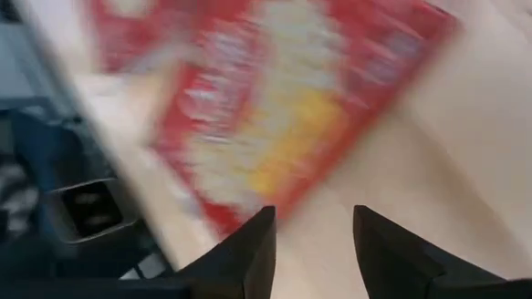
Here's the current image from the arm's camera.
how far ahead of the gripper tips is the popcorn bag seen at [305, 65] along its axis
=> 3.7 cm
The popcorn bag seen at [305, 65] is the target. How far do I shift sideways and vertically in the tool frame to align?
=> 0.4 cm to the left, then 5.2 cm up
